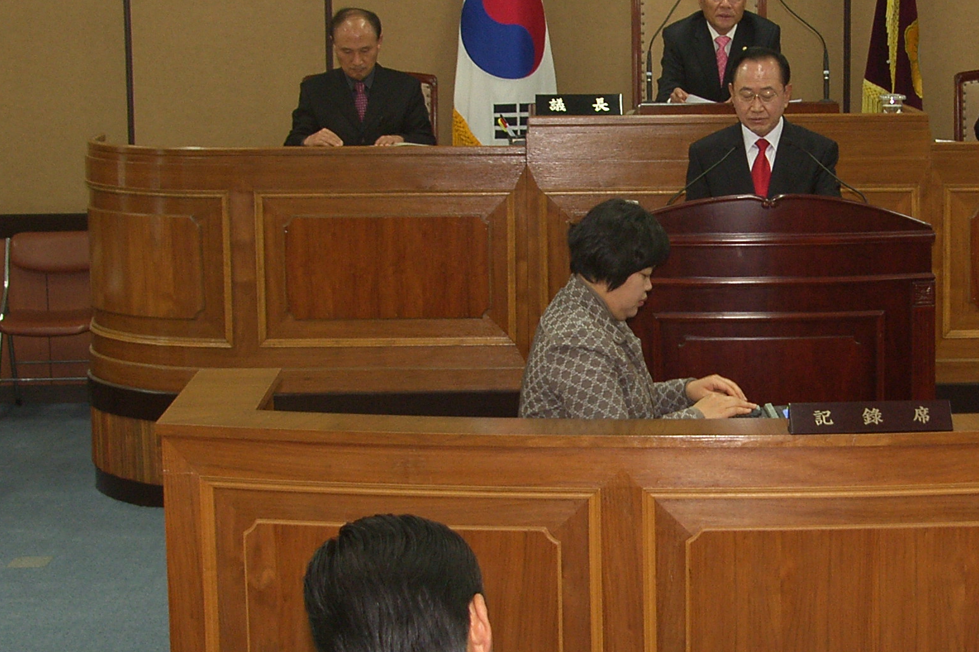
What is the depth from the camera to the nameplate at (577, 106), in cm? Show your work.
Opposite edges: (532, 105), (622, 104)
Real size across the view ≈ 30.8 cm
Size in the image = √((622 − 532)² + (105 − 104)²) = 90 px
Focal length ≈ 2390 px
Distance = focal length × real size / size in the image = 2390 × 30.8 / 90 = 817.9 cm
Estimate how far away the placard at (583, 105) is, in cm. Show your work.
Opposite edges: (533, 105), (622, 103)
Real size across the view ≈ 30.7 cm
Size in the image = √((622 − 533)² + (105 − 103)²) = 89 px
Distance = focal length × real size / size in the image = 2390 × 30.7 / 89 = 824.4 cm
